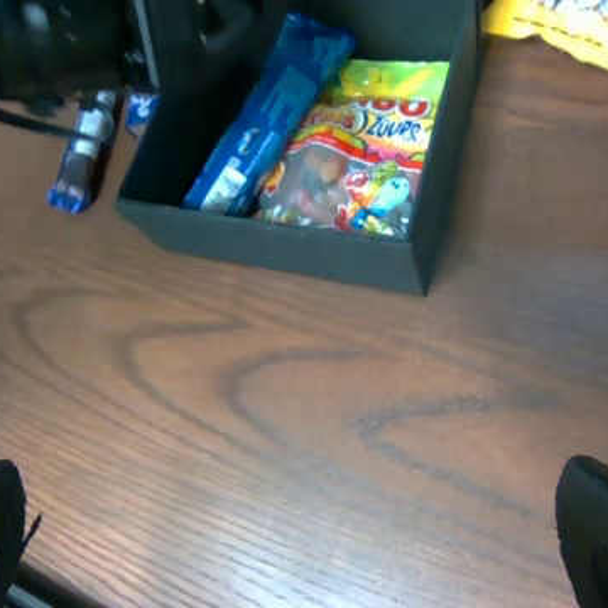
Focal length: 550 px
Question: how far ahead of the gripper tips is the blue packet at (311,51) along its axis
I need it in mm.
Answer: 350mm

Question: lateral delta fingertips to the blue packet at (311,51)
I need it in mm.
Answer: 18mm to the right

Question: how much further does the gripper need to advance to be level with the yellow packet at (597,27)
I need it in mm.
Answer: 323mm

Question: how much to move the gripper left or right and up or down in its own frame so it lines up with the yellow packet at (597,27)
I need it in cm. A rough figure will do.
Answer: 20cm to the right, 9cm up

